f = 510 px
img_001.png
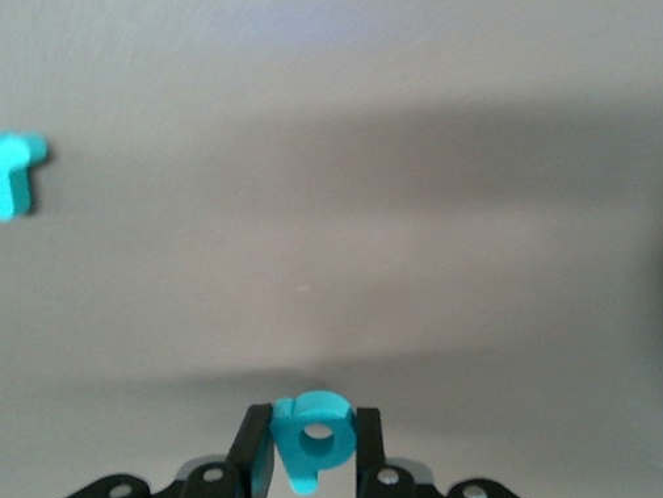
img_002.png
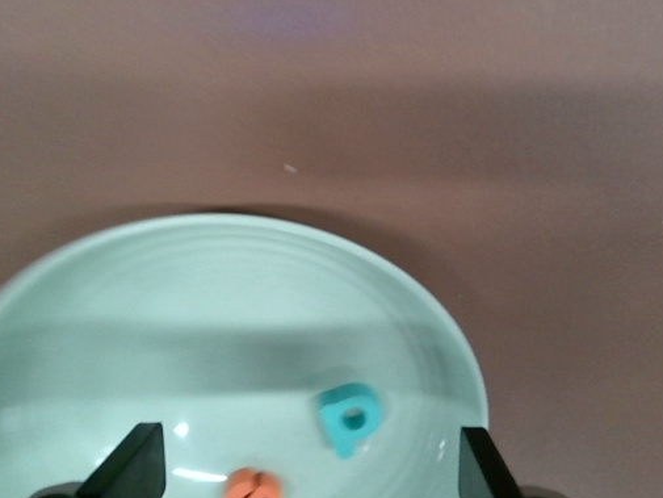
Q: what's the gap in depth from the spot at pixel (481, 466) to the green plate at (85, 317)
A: approx. 65 mm
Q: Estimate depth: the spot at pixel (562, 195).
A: approx. 184 mm
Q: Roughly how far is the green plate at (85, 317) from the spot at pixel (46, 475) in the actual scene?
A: approx. 77 mm
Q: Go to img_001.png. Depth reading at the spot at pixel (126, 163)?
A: approx. 158 mm
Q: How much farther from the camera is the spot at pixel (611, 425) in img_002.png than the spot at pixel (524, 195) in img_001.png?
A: 74 mm
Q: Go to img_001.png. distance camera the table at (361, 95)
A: approx. 147 mm
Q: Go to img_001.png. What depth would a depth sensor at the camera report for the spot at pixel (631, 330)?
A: approx. 166 mm
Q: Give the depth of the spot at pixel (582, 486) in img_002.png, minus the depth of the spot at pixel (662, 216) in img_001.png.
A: 89 mm
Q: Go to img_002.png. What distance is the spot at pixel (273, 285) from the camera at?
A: approx. 189 mm
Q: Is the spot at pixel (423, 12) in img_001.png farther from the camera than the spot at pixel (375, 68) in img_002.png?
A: no
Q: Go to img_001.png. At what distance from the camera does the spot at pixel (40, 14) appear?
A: approx. 145 mm
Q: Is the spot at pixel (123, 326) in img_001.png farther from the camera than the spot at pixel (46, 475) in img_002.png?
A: no
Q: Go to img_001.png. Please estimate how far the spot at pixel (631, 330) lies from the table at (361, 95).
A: approx. 118 mm
